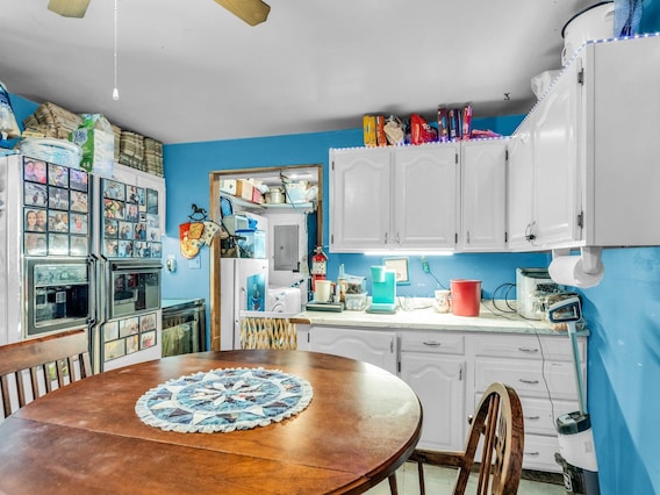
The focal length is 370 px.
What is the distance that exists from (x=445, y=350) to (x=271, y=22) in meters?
2.14

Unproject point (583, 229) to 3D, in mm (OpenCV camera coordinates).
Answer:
(971, -69, 1472)

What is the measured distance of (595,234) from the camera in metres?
1.45

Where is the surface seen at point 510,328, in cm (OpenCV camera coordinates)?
(110, 49, 234)

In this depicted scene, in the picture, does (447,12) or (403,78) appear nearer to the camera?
(447,12)

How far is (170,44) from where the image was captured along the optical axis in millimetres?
1990

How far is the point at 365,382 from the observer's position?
1355 mm

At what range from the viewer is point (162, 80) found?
2395 mm

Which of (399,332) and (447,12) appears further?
(399,332)

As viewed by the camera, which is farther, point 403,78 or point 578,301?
point 403,78

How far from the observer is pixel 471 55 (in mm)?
2170

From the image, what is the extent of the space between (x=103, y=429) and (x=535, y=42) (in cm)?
254

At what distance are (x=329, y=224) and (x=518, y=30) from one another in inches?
70.7

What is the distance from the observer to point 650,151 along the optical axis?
140cm

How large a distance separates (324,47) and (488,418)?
1.93m

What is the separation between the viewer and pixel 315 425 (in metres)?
1.00

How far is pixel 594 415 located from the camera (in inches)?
86.9

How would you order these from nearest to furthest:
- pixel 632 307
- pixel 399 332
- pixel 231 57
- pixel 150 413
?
pixel 150 413
pixel 632 307
pixel 231 57
pixel 399 332

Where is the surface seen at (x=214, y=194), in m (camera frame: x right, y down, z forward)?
(-1.17, -0.53, 3.72)

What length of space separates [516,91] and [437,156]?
66 centimetres

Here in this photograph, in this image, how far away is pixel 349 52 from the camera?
6.97 ft

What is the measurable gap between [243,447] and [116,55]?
7.21 feet

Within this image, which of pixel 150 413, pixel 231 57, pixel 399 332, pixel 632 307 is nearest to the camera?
pixel 150 413
